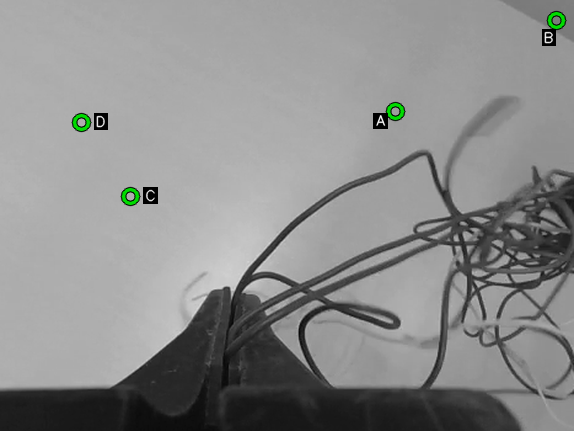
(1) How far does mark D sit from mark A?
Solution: 277 mm
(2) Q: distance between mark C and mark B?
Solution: 536 mm
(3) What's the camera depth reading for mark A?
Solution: 460 mm
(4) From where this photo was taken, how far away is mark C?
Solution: 361 mm
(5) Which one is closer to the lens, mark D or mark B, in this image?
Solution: Mark D
